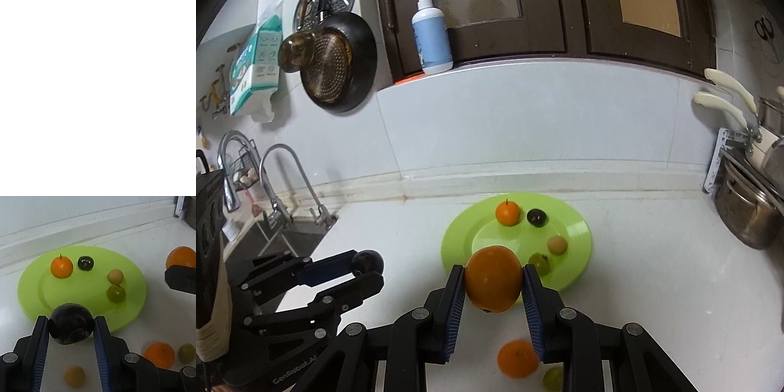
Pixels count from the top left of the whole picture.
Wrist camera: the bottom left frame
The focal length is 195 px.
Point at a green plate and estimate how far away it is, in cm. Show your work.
Location: (38, 284)
Edge pixels: (20, 278), (147, 295)
Span in pixels = √((147 - 20)² + (295 - 278)²) = 128 px
True span ≈ 21.7 cm
Distance from the camera = focal length × true span / span in pixels = 195 × 21.7 / 128 = 33.1 cm
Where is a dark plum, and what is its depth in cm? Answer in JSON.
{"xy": [71, 324], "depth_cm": 11.1}
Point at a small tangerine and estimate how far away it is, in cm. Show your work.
Location: (61, 267)
Edge pixels: (53, 259), (70, 275)
Span in pixels = √((70 - 53)² + (275 - 259)²) = 23 px
True span ≈ 4.1 cm
Distance from the camera = focal length × true span / span in pixels = 195 × 4.1 / 23 = 34.8 cm
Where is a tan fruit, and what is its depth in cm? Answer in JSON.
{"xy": [115, 276], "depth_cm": 32.6}
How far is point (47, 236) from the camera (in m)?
0.41
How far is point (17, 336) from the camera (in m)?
0.27
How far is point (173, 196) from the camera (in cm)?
55.4
